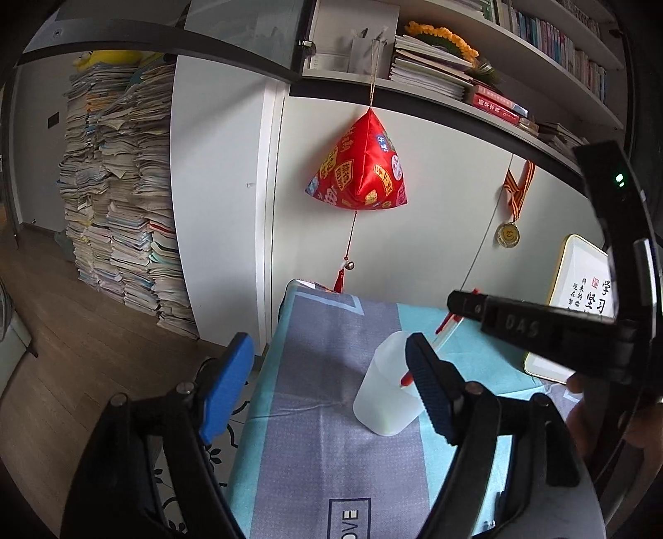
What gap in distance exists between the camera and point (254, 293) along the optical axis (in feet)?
2.117

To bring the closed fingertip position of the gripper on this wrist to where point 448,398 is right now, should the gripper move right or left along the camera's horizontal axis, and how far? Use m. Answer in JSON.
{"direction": "right", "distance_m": 0.039}

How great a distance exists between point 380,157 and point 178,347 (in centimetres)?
93.4

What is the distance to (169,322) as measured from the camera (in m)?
0.869

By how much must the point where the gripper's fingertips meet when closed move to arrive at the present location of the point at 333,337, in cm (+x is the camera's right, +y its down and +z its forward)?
(0.0, 5.6, 20.9)

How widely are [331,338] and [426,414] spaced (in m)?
0.161

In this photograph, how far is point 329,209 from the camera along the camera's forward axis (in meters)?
0.566

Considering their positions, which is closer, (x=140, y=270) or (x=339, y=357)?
(x=339, y=357)

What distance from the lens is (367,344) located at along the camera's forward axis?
0.339m

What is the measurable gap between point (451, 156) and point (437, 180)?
65 millimetres

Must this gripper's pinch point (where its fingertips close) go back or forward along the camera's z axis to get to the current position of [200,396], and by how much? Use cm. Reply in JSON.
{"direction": "back", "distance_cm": 6.0}

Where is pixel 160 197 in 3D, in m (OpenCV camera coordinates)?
(-0.503, -0.215, 0.596)

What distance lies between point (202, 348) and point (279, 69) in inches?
35.55

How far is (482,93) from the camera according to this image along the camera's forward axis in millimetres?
387

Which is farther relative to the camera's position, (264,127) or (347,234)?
(347,234)

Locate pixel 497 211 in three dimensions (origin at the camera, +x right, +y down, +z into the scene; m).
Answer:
(0.402, -0.146, 0.516)

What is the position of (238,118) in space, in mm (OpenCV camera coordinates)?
(-185, -298, 409)

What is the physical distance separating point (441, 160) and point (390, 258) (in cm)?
26.6

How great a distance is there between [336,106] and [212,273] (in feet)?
1.666

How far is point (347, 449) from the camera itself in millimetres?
212

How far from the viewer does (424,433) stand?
0.233 m

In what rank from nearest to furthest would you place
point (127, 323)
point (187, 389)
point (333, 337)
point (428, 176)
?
point (187, 389) < point (333, 337) < point (428, 176) < point (127, 323)

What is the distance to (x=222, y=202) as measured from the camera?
0.512 metres

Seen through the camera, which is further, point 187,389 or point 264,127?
point 264,127

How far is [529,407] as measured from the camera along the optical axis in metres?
0.062

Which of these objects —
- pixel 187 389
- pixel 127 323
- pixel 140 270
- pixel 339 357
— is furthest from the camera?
pixel 127 323

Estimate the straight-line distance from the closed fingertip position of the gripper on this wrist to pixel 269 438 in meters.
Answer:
0.165
